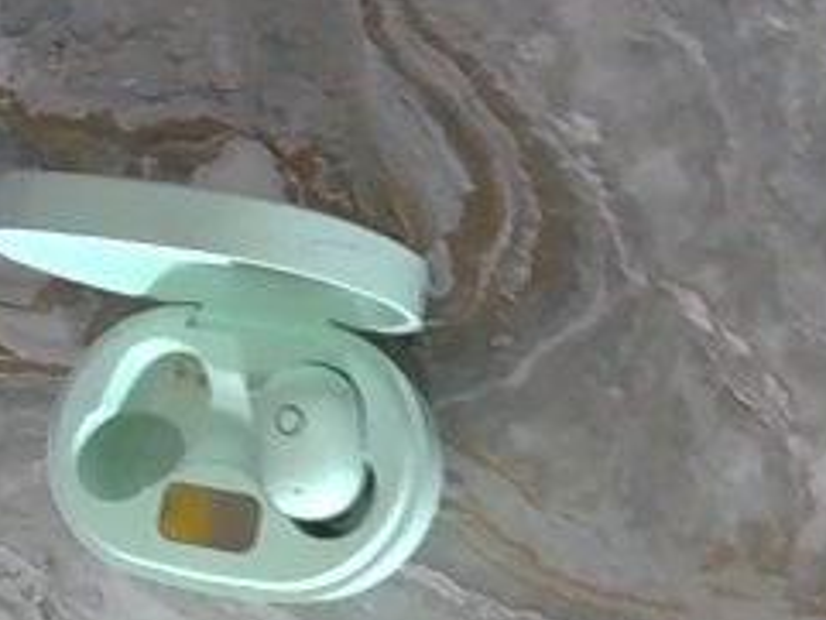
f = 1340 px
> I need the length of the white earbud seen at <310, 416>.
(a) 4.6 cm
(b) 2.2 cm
(b) 2.2 cm
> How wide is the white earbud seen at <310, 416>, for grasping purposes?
1.4 cm.
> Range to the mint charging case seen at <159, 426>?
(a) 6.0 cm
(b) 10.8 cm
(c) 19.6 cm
(c) 19.6 cm
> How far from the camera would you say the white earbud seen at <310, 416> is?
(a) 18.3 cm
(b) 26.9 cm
(a) 18.3 cm
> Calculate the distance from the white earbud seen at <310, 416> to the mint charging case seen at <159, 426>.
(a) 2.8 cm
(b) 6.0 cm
(a) 2.8 cm
